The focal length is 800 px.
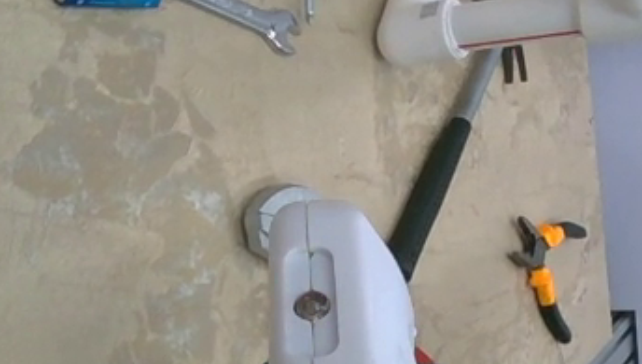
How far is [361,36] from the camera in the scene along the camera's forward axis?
1.486 feet

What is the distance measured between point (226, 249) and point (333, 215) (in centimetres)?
24.2

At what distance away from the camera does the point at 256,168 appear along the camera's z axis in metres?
0.377

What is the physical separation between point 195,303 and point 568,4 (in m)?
0.224

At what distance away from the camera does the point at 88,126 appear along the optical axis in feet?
1.006

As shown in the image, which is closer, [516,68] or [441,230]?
[441,230]

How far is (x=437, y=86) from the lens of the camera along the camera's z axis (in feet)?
1.703

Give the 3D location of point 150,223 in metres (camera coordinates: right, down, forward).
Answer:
(-0.066, 0.017, 0.325)

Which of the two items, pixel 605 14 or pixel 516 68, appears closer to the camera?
pixel 605 14

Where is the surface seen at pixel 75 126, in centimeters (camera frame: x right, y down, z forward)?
(-8.7, -1.9, 30.2)

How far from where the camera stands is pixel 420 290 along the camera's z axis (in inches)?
19.15

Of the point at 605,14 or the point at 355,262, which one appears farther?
the point at 605,14

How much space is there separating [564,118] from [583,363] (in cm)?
22.8

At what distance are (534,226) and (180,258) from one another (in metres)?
0.382

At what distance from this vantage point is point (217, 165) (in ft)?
1.169

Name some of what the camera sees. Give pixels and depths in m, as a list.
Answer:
- remote control [340, 329]: 0.110 m

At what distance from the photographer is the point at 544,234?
2.043 feet

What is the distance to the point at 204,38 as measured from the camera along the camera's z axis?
357 mm
